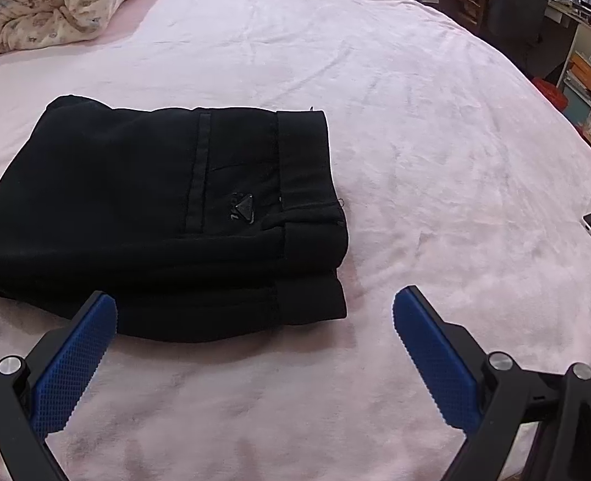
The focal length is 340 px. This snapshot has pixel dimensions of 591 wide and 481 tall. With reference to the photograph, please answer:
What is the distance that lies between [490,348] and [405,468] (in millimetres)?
117

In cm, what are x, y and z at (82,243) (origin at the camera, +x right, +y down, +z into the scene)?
(-13.5, 0.5, 18.3)

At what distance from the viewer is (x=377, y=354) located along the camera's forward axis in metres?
0.223

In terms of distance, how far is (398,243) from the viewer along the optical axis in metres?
0.286

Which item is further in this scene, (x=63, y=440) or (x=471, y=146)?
(x=471, y=146)

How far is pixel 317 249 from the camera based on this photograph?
0.673ft

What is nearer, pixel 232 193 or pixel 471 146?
pixel 232 193

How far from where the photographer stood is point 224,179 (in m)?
0.224

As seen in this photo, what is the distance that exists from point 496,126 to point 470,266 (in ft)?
1.075

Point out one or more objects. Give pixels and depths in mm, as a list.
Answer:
- pants [169,217]: 204 mm

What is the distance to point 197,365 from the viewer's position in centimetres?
20.3

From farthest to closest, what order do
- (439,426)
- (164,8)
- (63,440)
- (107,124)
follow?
(164,8) → (107,124) → (439,426) → (63,440)

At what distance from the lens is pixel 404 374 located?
0.706 feet

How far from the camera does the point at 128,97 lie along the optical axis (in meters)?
0.402

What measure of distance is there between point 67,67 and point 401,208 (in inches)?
24.14

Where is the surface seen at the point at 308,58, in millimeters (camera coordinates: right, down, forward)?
(31, -327, 541)

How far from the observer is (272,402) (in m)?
0.195
